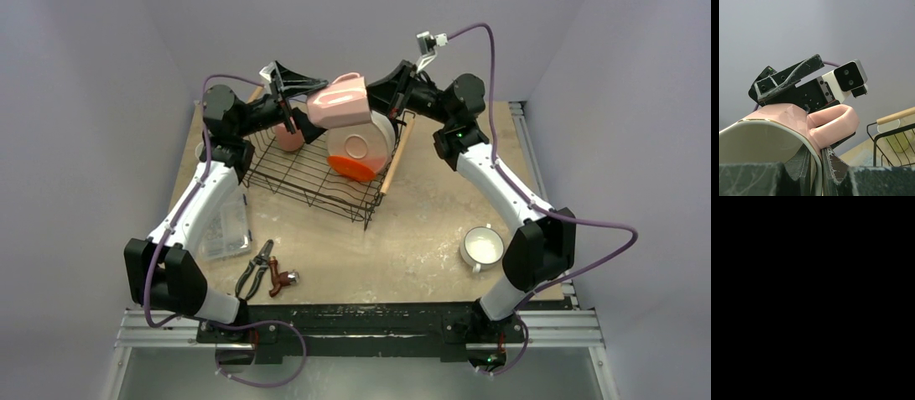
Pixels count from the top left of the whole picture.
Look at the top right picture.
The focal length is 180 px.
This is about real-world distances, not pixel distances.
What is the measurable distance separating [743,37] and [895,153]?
26.59 inches

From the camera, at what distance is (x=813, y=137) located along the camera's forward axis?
127 mm

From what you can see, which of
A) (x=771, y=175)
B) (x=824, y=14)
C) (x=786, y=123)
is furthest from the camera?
(x=824, y=14)

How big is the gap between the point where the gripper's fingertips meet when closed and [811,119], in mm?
24

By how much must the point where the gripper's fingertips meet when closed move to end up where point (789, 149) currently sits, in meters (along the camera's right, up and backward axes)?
(-0.025, -0.008, -0.012)

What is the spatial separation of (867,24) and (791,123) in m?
0.646

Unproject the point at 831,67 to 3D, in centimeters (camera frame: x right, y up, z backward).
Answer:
(5.6, 11.9, -70.8)

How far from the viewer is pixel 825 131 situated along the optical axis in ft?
0.420

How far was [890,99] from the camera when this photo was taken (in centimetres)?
76.1

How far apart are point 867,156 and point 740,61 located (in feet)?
1.953

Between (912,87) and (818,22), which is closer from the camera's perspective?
(818,22)

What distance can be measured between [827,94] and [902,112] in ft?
1.026

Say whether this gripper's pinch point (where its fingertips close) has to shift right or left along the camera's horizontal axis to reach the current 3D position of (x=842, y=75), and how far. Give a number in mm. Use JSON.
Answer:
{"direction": "right", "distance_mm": 41}

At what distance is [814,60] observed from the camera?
0.246 metres

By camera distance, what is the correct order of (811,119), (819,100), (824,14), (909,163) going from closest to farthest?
(811,119) < (819,100) < (909,163) < (824,14)

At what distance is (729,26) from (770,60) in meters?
0.180

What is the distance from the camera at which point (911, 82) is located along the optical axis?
0.743 m

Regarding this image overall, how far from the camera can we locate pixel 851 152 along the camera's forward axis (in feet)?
2.584

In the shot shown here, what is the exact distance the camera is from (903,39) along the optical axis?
2.249 feet

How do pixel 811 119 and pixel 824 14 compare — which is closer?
pixel 811 119

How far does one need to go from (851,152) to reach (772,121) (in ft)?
2.417

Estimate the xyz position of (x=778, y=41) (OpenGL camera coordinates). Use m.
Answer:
(-0.144, 0.209, -0.659)

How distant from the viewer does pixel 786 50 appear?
26.42 inches

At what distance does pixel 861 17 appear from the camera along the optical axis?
651mm

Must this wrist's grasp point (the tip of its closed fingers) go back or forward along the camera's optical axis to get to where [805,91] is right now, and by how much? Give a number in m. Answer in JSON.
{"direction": "forward", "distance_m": 0.124}

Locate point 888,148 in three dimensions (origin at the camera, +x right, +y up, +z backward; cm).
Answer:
(27.7, -19.6, -68.0)

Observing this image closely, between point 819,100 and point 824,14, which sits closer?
point 819,100
